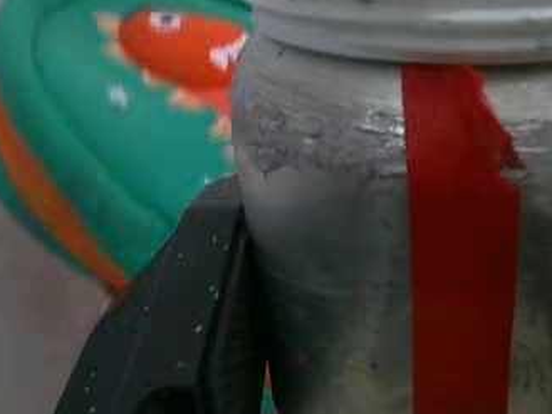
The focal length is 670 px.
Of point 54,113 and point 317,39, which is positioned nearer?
point 317,39

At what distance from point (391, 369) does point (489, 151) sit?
0.025 meters

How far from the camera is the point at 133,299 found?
0.071 meters

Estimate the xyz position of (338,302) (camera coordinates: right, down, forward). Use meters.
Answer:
(0.006, 0.009, 0.067)

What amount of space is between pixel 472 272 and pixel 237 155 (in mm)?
28

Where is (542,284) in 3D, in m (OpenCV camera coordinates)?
(0.025, 0.007, 0.061)

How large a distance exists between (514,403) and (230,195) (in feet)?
0.131

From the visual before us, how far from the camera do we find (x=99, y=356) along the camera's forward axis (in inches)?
2.58

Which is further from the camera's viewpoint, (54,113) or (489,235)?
(54,113)

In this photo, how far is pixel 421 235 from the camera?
0.060 meters

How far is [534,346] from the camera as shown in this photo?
65 mm

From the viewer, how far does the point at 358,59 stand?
2.32 inches

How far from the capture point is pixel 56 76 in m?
0.313

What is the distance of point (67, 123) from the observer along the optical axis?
0.307 metres

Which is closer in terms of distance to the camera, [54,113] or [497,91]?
[497,91]

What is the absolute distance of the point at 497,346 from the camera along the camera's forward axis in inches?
2.52

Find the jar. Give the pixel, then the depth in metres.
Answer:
(440, 248), 0.060 metres

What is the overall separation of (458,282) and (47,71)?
289mm
